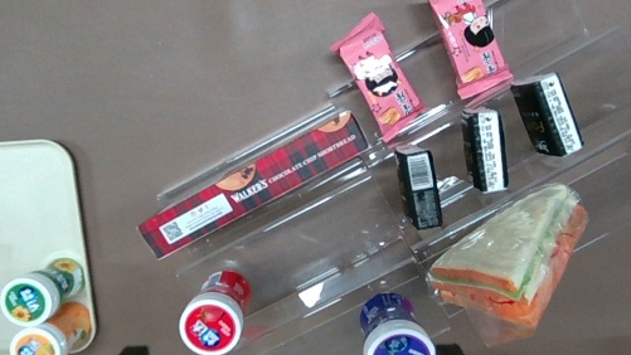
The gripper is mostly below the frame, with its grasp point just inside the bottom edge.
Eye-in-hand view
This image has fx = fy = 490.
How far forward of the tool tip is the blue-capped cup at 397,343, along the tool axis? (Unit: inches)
8 inches forward.
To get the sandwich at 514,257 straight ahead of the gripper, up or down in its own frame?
In gripper coordinates, the vertical direction toward the sandwich at 514,257 is down.
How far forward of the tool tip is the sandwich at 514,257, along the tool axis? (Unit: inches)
8 inches forward.
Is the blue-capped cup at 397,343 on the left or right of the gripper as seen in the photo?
The answer is right.
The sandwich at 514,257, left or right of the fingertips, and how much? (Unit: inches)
Maybe 6 inches right.
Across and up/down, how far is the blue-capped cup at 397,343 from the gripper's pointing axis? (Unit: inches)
Move the gripper 2 inches right and 4 inches down.
